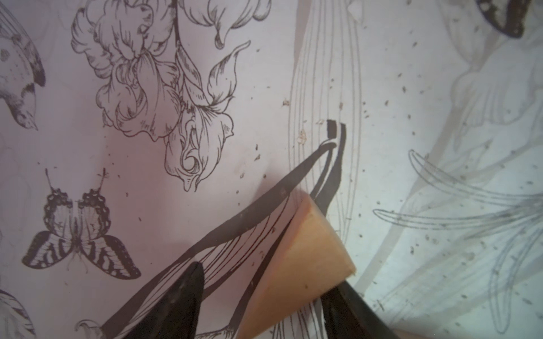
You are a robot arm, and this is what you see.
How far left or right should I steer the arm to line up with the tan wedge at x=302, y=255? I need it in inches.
0.6 right
